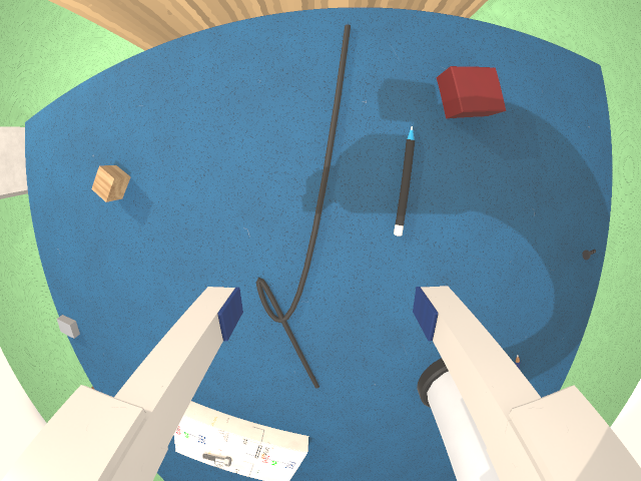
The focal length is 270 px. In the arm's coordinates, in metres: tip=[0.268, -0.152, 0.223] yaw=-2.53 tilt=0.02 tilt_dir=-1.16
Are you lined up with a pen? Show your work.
Pen: pixel (405, 183)
Spot straight below the gripper: (327, 228)
Error right in the image ~ 0.074 m
Error up in the image ~ 0.045 m
Image right, in the arm's axes = (cos(yaw), sin(yaw)) = (cos(-2.53), sin(-2.53)) = (-0.819, -0.574)
Image up, in the arm's axes = (-sin(yaw), cos(yaw)) = (0.574, -0.819)
Move = error right * image right + error up * image up = 0.074 * (-0.819, -0.574) + 0.045 * (0.574, -0.819) = (-0.035, -0.079) m
Target = tip + move = (0.268, -0.152) + (-0.035, -0.079) = (0.233, -0.231) m
Length of the move = sqrt((-0.035)**2 + (-0.079)**2) = 0.086 m
Lined up (within 0.02 m)? 0.086 >= 0.02, so no
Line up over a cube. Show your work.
Cube: pixel (110, 182)
Spot straight below the gripper: (327, 228)
Error right in the image ~ -0.231 m
Error up in the image ~ 0.062 m
Image right, in the arm's axes = (cos(yaw), sin(yaw)) = (cos(-2.53), sin(-2.53)) = (-0.819, -0.574)
Image up, in the arm's axes = (-sin(yaw), cos(yaw)) = (0.574, -0.819)
Move = error right * image right + error up * image up = -0.231 * (-0.819, -0.574) + 0.062 * (0.574, -0.819) = (0.225, 0.082) m
Target = tip + move = (0.268, -0.152) + (0.225, 0.082) = (0.493, -0.070) m
Length of the move = sqrt(0.225**2 + 0.082**2) = 0.239 m
Lined up already (within 0.02 m)? 0.239 >= 0.02, so no
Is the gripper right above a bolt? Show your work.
Bolt: pixel (587, 254)
Spot straight below the gripper: (327, 228)
Error right in the image ~ 0.374 m
Error up in the image ~ -0.033 m
Image right, in the arm's axes = (cos(yaw), sin(yaw)) = (cos(-2.53), sin(-2.53)) = (-0.819, -0.574)
Image up, in the arm's axes = (-sin(yaw), cos(yaw)) = (0.574, -0.819)
Move = error right * image right + error up * image up = 0.374 * (-0.819, -0.574) + (-0.033) * (0.574, -0.819) = (-0.325, -0.188) m
Target = tip + move = (0.268, -0.152) + (-0.325, -0.188) = (-0.057, -0.340) m
Length of the move = sqrt((-0.325)**2 + (-0.188)**2) = 0.375 m
Lined up (within 0.02 m)? 0.375 >= 0.02, so no
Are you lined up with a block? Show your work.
Block: pixel (471, 91)
Spot straight below the gripper: (327, 228)
Error right in the image ~ 0.132 m
Error up in the image ~ 0.134 m
Image right, in the arm's axes = (cos(yaw), sin(yaw)) = (cos(-2.53), sin(-2.53)) = (-0.819, -0.574)
Image up, in the arm's axes = (-sin(yaw), cos(yaw)) = (0.574, -0.819)
Move = error right * image right + error up * image up = 0.132 * (-0.819, -0.574) + 0.134 * (0.574, -0.819) = (-0.031, -0.186) m
Target = tip + move = (0.268, -0.152) + (-0.031, -0.186) = (0.237, -0.338) m
Length of the move = sqrt((-0.031)**2 + (-0.186)**2) = 0.189 m
Lined up (within 0.02 m)? 0.189 >= 0.02, so no
